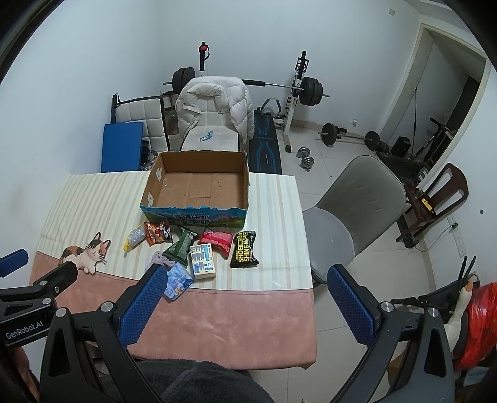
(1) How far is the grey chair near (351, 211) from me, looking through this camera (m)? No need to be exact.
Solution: 0.9 meters
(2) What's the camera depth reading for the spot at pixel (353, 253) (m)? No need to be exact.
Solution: 0.9 meters
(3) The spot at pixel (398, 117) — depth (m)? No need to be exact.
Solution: 1.8 meters
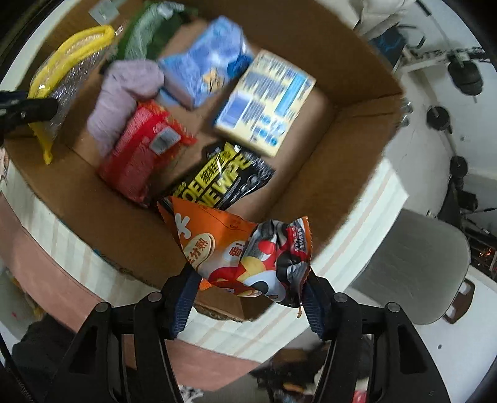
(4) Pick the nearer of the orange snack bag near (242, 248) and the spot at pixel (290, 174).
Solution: the orange snack bag near (242, 248)
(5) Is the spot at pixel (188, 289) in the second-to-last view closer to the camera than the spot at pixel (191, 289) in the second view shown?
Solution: no
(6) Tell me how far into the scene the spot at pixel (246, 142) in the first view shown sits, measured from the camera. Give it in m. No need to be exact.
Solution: 1.7 meters
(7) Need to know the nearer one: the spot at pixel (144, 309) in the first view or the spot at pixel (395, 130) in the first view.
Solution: the spot at pixel (144, 309) in the first view
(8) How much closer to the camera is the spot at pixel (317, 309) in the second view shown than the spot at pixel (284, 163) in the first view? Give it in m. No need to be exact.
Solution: 1.7 meters
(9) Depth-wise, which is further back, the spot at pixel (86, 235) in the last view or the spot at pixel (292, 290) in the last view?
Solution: the spot at pixel (86, 235) in the last view
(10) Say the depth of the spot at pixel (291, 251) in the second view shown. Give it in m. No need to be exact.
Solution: 0.1 meters
